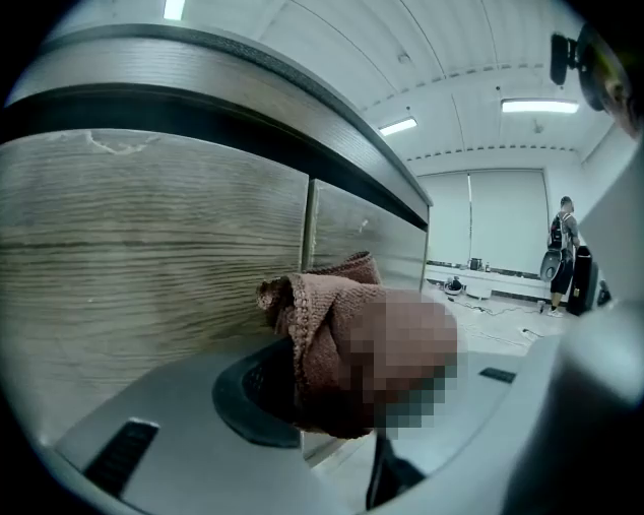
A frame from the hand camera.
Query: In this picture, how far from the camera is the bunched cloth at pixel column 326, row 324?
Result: 8.5 cm
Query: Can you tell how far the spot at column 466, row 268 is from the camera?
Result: 239.0 cm
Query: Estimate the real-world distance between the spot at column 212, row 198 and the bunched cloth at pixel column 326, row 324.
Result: 9.7 cm
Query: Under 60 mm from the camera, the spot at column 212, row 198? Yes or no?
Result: no
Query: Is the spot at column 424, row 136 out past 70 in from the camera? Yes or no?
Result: yes
